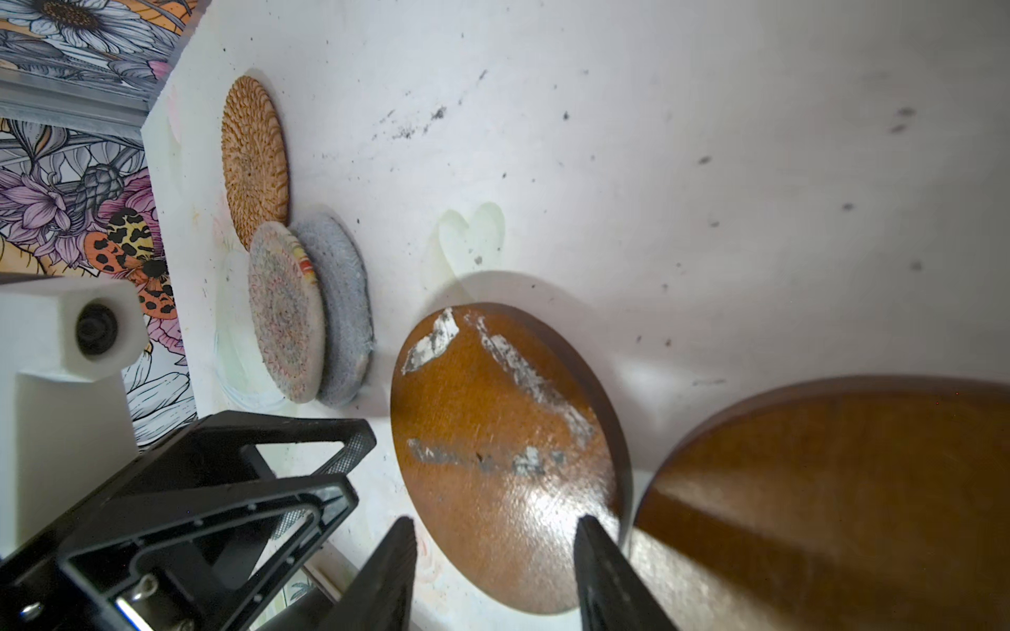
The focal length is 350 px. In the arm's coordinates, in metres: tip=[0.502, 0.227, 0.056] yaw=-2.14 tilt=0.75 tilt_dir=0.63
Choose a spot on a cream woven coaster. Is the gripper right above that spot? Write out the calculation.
Cream woven coaster: at (284, 312)
Where the gripper would land: (544, 487)
Error right in the picture: about -0.192 m
Error up in the picture: about 0.034 m
Picture right, in the arm's axes = (cos(yaw), sin(yaw)) = (cos(-2.14), sin(-2.14)) = (-0.539, -0.842)
Picture up, in the arm's axes = (-sin(yaw), cos(yaw)) = (0.842, -0.539)
Move = error right * picture right + error up * picture up = -0.192 * (-0.539, -0.842) + 0.034 * (0.842, -0.539) = (0.132, 0.143) m
New position = tip + move = (0.502, 0.227) + (0.132, 0.143) = (0.634, 0.370) m
Length of the move = sqrt(0.132^2 + 0.143^2) = 0.195 m
Lined up (within 0.02 m)? 0.195 >= 0.02, so no
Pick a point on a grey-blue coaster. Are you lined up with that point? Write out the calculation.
Grey-blue coaster: at (345, 284)
Where the gripper would land: (544, 487)
Error right in the picture: about -0.126 m
Error up in the picture: about 0.054 m
Picture right, in the arm's axes = (cos(yaw), sin(yaw)) = (cos(-2.14), sin(-2.14)) = (-0.539, -0.842)
Picture up, in the arm's axes = (-sin(yaw), cos(yaw)) = (0.842, -0.539)
Move = error right * picture right + error up * picture up = -0.126 * (-0.539, -0.842) + 0.054 * (0.842, -0.539) = (0.113, 0.077) m
New position = tip + move = (0.502, 0.227) + (0.113, 0.077) = (0.615, 0.304) m
Length of the move = sqrt(0.113^2 + 0.077^2) = 0.137 m
Lined up (within 0.02 m)? 0.137 >= 0.02, so no
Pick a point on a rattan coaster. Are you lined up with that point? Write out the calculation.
Rattan coaster: at (254, 158)
Where the gripper would land: (544, 487)
Error right in the picture: about -0.233 m
Error up in the picture: about 0.127 m
Picture right, in the arm's axes = (cos(yaw), sin(yaw)) = (cos(-2.14), sin(-2.14)) = (-0.539, -0.842)
Picture up, in the arm's axes = (-sin(yaw), cos(yaw)) = (0.842, -0.539)
Move = error right * picture right + error up * picture up = -0.233 * (-0.539, -0.842) + 0.127 * (0.842, -0.539) = (0.233, 0.128) m
New position = tip + move = (0.502, 0.227) + (0.233, 0.128) = (0.735, 0.355) m
Length of the move = sqrt(0.233^2 + 0.128^2) = 0.266 m
Lined up (within 0.02 m)? 0.266 >= 0.02, so no
